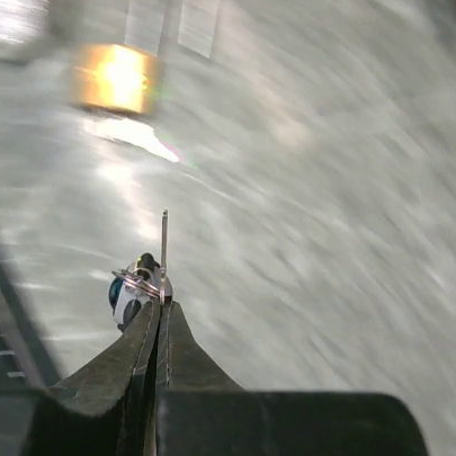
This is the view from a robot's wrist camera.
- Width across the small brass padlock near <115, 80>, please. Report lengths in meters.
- My estimate is 0.048 meters.
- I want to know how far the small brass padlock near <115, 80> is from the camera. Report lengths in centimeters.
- The small brass padlock near <115, 80> sits about 32.7 centimeters away.
